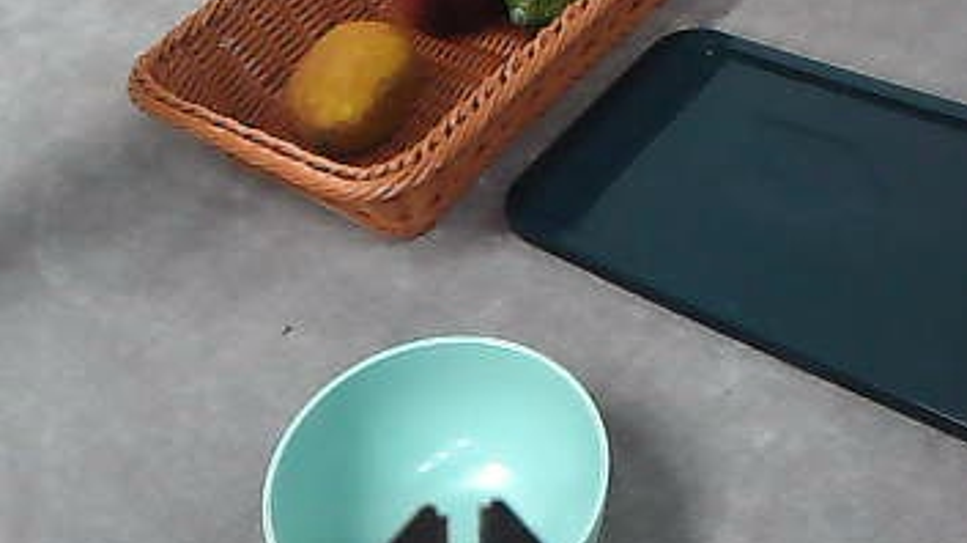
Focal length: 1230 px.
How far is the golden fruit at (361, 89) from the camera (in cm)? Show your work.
Physical span: about 6.1 cm
Edges: (286, 89), (415, 89)
Span in pixels = 415 - 286 = 129 px
Depth = focal length * physical span / span in pixels = 1230 * 6.1 / 129 = 58.2 cm
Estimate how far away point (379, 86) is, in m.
0.570
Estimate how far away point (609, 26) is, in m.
0.618
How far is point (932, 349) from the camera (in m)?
0.474
